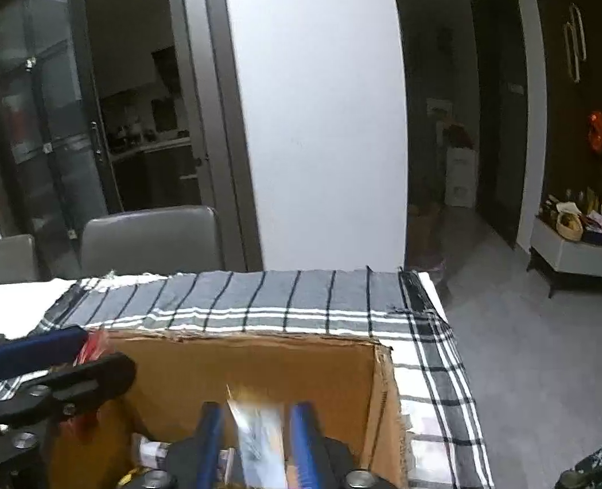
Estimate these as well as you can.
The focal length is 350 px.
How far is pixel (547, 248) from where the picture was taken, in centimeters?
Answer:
182.2 centimeters
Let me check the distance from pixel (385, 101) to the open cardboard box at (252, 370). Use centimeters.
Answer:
119.0 centimeters
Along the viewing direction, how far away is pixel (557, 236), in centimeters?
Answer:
168.9 centimeters
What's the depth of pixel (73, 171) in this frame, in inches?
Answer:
59.3 inches
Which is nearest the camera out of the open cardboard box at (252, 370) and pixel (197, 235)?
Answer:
The open cardboard box at (252, 370)
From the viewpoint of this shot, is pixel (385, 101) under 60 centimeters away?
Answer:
No
